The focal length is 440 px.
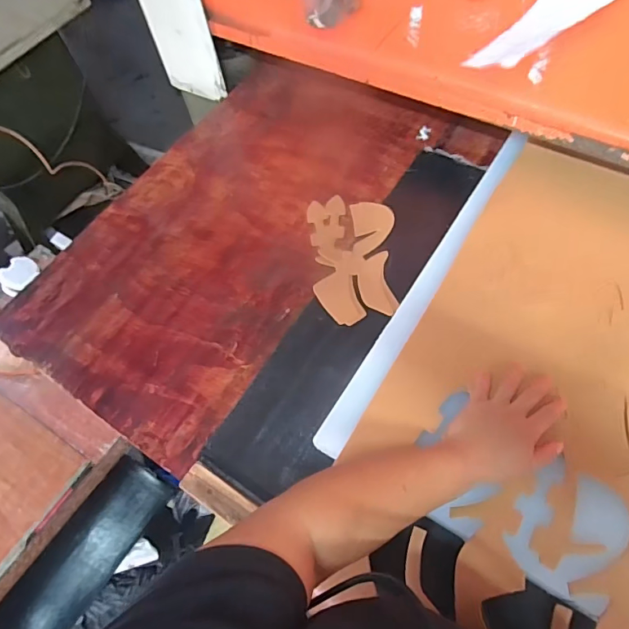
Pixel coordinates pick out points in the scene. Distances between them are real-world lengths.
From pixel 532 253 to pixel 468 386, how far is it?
0.669ft

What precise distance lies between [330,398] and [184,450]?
19.6cm

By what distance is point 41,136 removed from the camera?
5.344 feet

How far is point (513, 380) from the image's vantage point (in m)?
0.482

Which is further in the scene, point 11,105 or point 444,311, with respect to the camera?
point 11,105

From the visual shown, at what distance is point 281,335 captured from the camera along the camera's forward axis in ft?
1.996

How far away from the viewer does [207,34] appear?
84.3cm

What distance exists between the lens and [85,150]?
1835 millimetres

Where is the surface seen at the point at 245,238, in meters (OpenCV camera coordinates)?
(-0.106, -0.114, 0.709)

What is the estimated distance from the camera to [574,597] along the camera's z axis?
1.241 feet

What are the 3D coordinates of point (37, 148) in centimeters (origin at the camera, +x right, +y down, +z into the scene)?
(-95.9, -56.4, 163.5)

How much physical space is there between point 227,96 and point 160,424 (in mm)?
652

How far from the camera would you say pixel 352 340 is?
58.1 cm

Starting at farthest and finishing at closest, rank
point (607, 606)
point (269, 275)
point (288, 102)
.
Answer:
point (288, 102) > point (269, 275) > point (607, 606)

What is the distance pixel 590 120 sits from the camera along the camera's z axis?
56.5 cm

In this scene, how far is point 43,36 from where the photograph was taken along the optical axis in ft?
4.718

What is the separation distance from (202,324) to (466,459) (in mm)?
400

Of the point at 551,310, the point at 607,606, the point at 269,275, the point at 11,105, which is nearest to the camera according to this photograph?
the point at 607,606

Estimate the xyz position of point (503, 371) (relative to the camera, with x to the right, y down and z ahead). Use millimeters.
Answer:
(213, 66, 492)

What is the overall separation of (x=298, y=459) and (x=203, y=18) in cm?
75.8

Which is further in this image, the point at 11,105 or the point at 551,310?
the point at 11,105

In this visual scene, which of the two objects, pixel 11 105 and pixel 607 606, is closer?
pixel 607 606

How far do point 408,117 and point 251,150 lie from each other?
0.911ft
